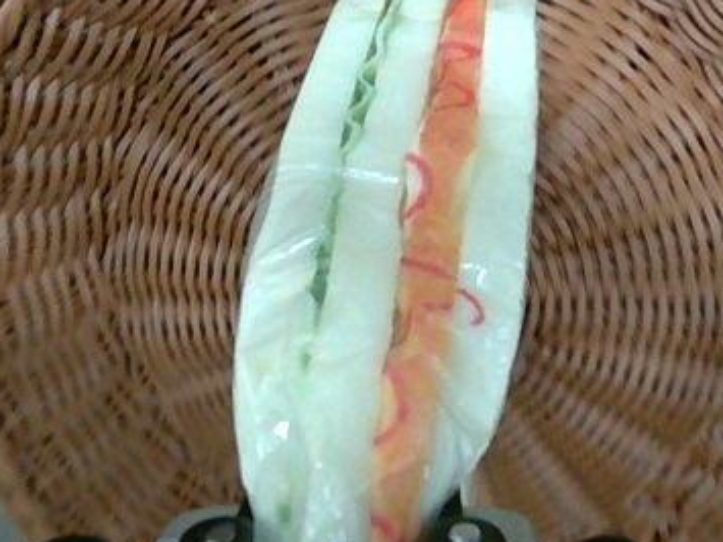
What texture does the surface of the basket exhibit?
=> A woven wicker texture
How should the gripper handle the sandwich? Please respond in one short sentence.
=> Grip it gently so that the soft bread is not crushed.
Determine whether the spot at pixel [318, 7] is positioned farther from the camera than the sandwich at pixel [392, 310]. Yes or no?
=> Yes.
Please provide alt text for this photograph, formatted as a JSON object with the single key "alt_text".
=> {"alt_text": "A wrapped sandwich with green and orange fillings held above a brown wicker basket."}
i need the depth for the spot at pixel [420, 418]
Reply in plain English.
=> 141mm or so.
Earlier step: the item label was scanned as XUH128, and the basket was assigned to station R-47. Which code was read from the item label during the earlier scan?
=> XUH128
